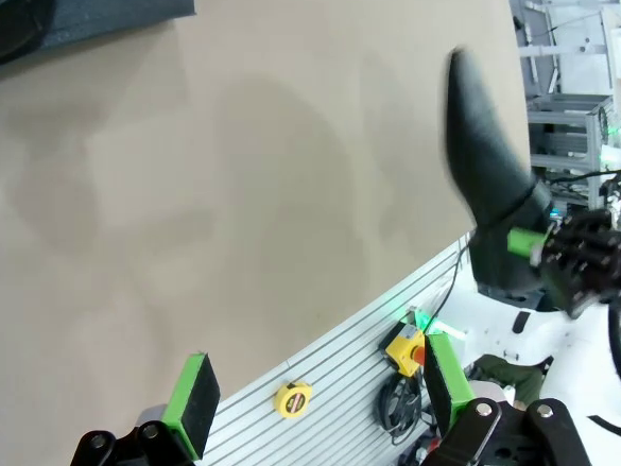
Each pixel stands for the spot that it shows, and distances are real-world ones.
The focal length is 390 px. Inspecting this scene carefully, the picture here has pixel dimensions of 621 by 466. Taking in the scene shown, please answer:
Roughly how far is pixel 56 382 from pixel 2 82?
0.253m

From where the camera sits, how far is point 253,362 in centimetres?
39.4

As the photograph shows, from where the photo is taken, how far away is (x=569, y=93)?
2.707m

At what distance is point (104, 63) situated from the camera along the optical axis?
25.6 centimetres

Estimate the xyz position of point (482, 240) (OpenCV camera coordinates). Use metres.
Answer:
(0.183, 0.007, 0.383)

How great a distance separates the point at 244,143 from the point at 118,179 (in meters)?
0.120

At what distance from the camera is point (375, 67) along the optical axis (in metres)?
0.425

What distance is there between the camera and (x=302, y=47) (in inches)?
14.23

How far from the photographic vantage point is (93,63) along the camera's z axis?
0.823 feet

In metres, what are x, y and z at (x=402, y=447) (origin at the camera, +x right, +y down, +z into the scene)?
(0.238, 0.551, 0.870)

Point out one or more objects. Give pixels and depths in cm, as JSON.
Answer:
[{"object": "carried shoe", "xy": [483, 185], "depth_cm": 33.8}, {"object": "stand", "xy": [78, 11], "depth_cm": 18.3}]

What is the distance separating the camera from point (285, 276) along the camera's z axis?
0.401 meters

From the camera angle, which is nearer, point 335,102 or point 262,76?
point 262,76

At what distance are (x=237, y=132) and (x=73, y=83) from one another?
6.01 inches

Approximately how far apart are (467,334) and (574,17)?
347.9 cm

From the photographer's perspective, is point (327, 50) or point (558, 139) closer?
point (327, 50)

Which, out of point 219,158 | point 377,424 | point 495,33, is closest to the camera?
point 219,158

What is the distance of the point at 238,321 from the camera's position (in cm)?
37.4
